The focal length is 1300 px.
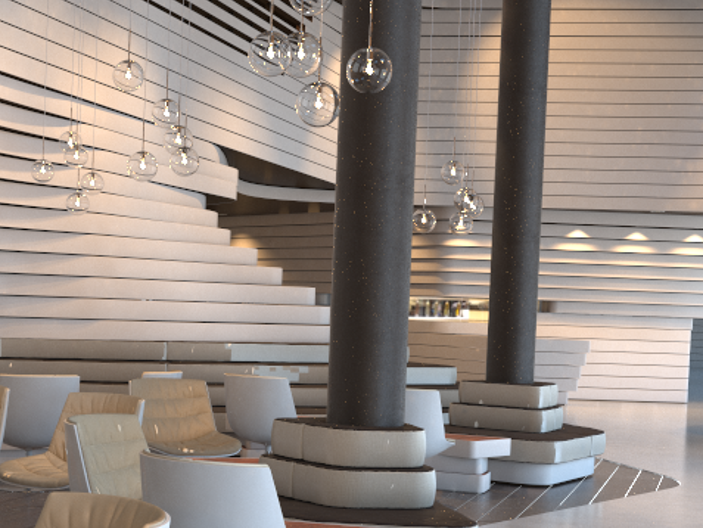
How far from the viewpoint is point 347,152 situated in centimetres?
622

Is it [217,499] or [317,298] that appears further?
[317,298]

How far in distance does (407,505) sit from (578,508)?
9.90 ft

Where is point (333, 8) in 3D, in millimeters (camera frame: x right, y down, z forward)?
(-251, -3307, 17231)

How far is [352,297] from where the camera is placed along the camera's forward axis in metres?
6.16

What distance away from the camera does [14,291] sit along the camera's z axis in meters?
10.5

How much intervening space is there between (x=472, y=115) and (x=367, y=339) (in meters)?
12.6

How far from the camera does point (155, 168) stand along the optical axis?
23.5ft

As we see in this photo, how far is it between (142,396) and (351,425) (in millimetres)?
2438

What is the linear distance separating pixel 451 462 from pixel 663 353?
38.3 feet

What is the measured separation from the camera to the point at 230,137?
13768mm

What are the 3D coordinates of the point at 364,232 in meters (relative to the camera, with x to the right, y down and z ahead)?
(0.06, -0.15, 6.16)

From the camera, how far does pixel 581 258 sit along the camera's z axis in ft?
62.9

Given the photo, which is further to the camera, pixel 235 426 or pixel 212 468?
pixel 235 426

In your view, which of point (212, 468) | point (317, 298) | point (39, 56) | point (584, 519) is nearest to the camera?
point (212, 468)

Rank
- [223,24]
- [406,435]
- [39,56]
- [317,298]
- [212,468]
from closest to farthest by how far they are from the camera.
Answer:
[212,468]
[406,435]
[39,56]
[223,24]
[317,298]

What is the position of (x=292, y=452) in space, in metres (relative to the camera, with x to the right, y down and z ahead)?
(-0.28, 0.90, 6.16)

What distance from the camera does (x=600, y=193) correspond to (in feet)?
60.1

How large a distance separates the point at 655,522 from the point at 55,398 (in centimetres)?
384

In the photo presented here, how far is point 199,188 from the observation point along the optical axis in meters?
12.8

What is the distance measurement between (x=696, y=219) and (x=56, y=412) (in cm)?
1287

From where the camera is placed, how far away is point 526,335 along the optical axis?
1041 cm

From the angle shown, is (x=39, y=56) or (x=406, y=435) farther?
(x=39, y=56)
